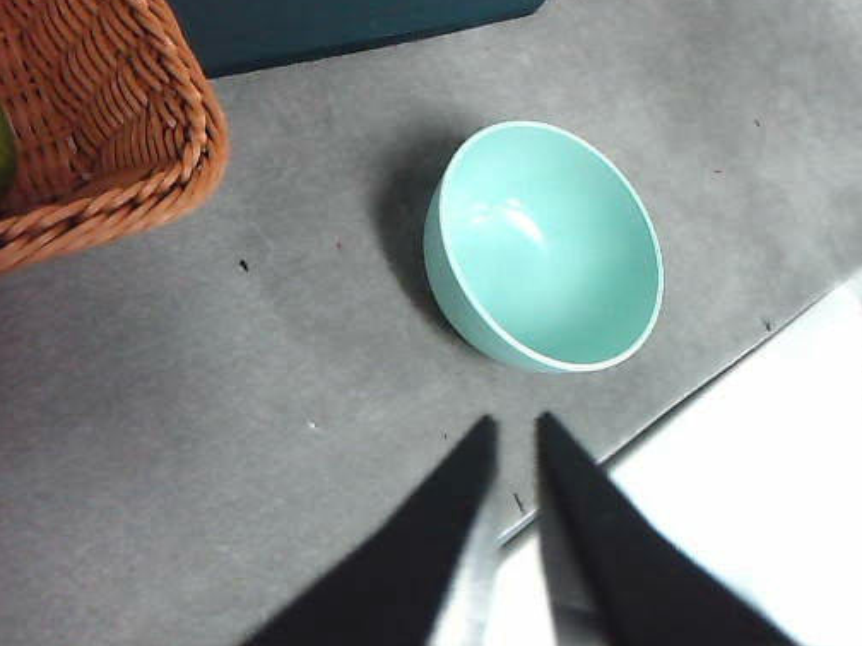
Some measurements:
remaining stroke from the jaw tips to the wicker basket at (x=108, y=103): 18 centimeters.
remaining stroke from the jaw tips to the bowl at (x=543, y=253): 28 centimeters.
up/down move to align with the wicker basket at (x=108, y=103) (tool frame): Up by 2 centimeters.
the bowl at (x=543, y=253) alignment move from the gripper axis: Go 1 centimeter right and 7 centimeters down.
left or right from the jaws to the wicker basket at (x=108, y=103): Left.
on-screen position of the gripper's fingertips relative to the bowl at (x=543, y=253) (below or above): Below.
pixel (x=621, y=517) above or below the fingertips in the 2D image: Below.
